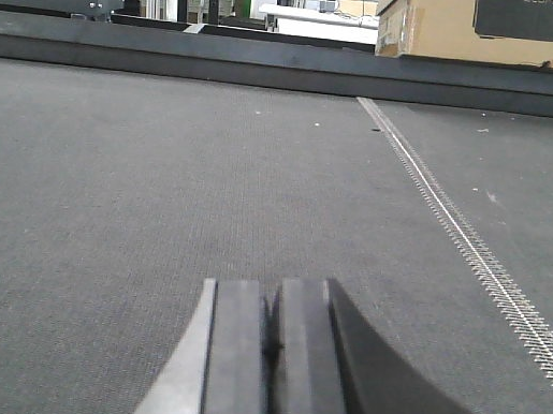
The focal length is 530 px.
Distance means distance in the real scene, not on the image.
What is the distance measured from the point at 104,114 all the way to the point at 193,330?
655 millimetres

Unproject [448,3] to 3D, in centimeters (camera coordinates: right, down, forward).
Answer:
(28.2, -33.5, 86.4)

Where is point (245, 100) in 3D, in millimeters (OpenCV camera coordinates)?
(-50, -170, 836)

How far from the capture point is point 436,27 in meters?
0.874

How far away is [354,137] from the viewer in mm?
717

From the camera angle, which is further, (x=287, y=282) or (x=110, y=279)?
(x=110, y=279)

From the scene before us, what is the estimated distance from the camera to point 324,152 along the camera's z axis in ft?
2.138

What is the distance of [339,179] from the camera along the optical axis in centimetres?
57.8

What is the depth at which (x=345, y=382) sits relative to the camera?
0.084 metres

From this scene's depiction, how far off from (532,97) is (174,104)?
0.616 meters

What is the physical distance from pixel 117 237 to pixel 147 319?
10.5 centimetres

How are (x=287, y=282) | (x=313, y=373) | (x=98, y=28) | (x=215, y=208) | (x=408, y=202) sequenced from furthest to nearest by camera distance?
(x=98, y=28), (x=408, y=202), (x=215, y=208), (x=287, y=282), (x=313, y=373)

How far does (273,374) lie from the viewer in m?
0.089

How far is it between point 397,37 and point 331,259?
2.065ft

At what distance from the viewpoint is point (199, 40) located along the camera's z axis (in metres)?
0.909

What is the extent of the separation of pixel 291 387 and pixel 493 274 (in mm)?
386

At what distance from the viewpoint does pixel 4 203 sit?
17.56 inches

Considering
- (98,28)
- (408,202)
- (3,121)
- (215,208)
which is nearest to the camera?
(215,208)

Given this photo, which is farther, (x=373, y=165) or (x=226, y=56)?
(x=226, y=56)

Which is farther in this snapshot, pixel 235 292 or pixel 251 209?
pixel 251 209

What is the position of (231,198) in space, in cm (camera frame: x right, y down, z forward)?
(-4.3, -0.8, 50.4)

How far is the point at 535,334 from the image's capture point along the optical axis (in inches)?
14.37
